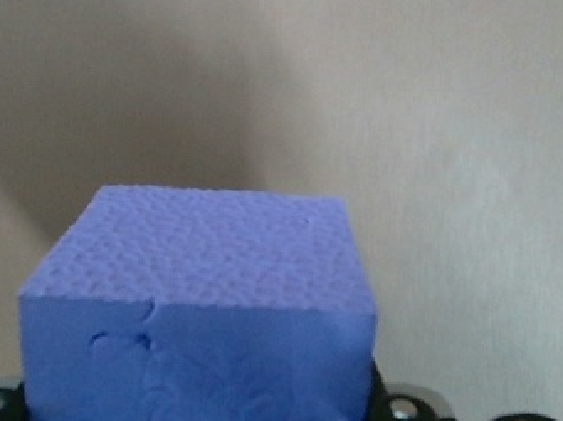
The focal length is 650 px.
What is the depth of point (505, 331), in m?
0.215
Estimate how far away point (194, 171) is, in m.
0.204
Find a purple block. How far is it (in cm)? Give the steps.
Location: (195, 324)
Opposite edges: (22, 352), (370, 352)
Span in the image = 370 - 22 = 348 px
Physical span ≈ 5.7 cm
Depth = focal length × physical span / span in the image = 650 × 5.7 / 348 = 10.6 cm
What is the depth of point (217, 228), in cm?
13.3
